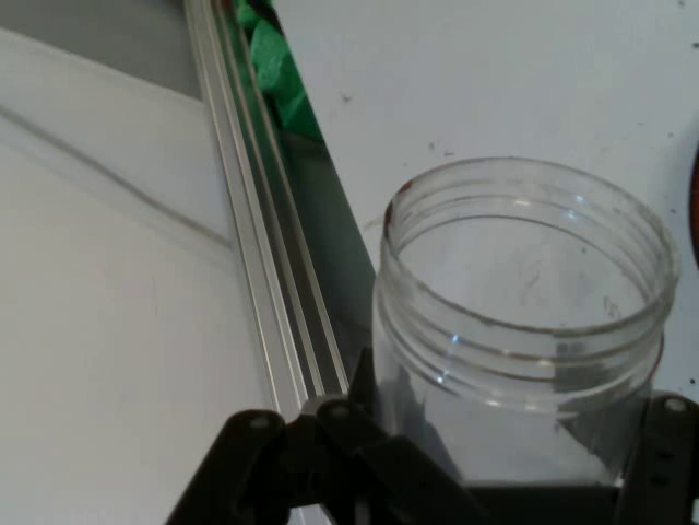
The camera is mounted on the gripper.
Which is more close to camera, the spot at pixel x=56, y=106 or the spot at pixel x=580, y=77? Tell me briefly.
That would be the spot at pixel x=580, y=77.
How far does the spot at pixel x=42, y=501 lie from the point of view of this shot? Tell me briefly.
I'd say 45.7 cm.
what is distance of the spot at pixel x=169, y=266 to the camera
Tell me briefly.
Its depth is about 66.0 cm.
